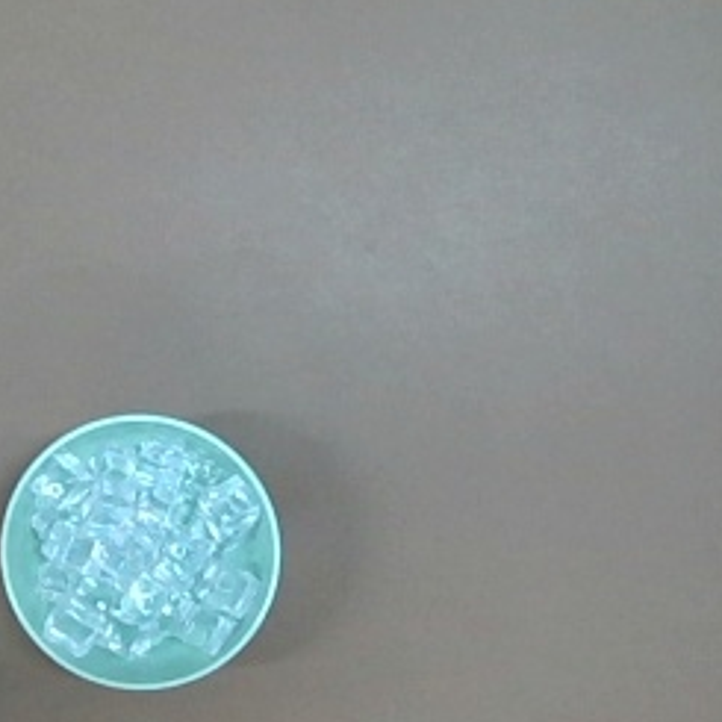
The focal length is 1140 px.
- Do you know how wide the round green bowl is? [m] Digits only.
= 0.135
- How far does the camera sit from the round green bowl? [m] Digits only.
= 0.562
